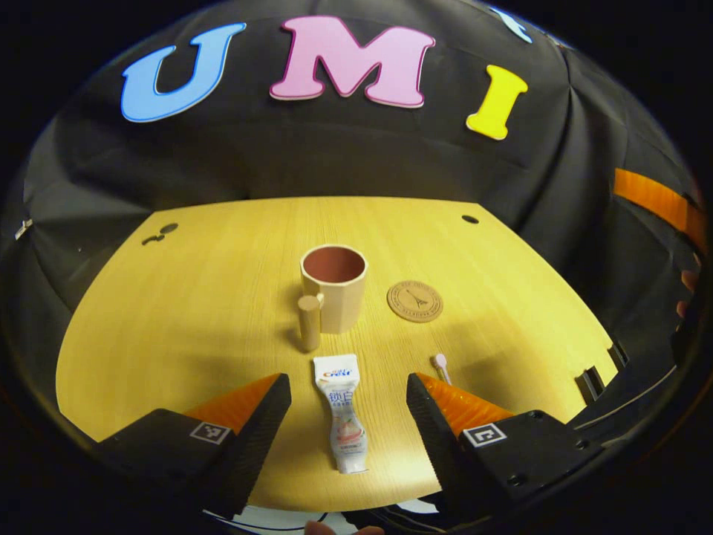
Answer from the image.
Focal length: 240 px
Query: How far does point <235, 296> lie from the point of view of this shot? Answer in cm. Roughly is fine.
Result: It's roughly 33 centimeters from the lens.
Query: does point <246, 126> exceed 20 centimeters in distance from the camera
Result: yes
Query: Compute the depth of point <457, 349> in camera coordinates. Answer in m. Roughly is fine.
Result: It's 0.29 meters away.
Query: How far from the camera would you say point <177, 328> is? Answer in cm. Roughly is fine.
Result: Roughly 26 centimeters from the viewpoint.
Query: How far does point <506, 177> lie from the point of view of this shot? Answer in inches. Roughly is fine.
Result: It's 25 inches away.
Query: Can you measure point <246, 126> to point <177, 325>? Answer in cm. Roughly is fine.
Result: That's roughly 49 centimeters.
